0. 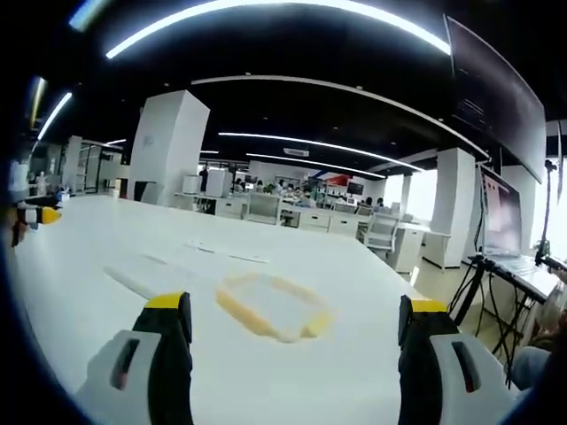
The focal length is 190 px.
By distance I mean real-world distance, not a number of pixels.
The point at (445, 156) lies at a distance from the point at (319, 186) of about 11.5 feet.
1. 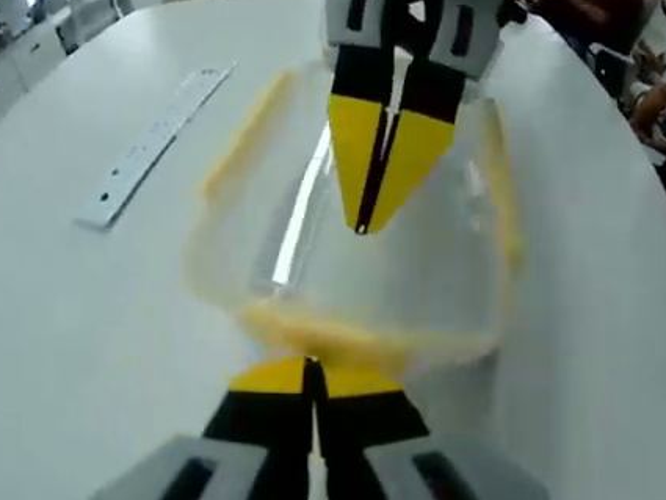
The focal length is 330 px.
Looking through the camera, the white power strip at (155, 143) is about 1.0 feet away.
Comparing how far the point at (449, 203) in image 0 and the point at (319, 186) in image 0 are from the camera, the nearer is the point at (449, 203) in image 0.
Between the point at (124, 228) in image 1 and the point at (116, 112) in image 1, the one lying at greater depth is the point at (116, 112) in image 1.
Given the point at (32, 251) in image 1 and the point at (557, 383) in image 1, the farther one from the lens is the point at (32, 251) in image 1.
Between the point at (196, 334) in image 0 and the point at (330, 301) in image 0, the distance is 0.9 feet.
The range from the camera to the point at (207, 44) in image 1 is 1.4 feet.
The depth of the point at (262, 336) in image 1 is 0.6 feet.
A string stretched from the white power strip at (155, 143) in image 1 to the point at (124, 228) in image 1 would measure 0.4 feet.
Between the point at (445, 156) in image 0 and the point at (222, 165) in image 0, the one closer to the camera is the point at (445, 156) in image 0.
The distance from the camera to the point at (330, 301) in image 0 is 1.2 feet.
